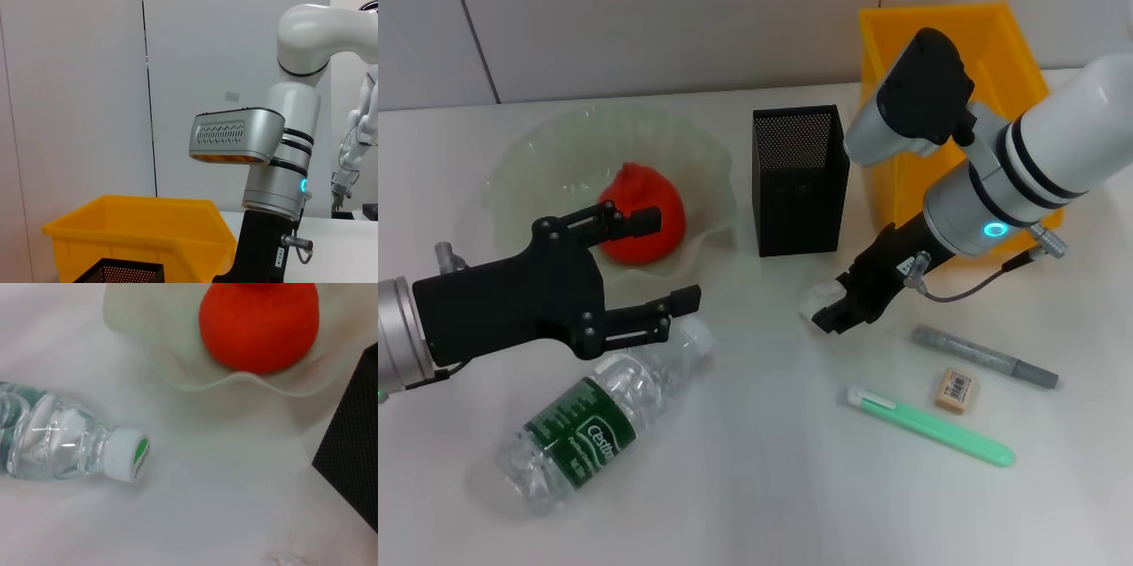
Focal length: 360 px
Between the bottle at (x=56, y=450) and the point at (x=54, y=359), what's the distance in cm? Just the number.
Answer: 12.2
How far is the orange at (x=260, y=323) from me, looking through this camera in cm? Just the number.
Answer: 24.0
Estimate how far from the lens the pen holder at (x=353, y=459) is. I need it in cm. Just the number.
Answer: 18.8
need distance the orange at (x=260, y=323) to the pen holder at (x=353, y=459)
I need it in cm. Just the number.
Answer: 10.8
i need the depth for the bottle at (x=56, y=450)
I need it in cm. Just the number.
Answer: 21.5
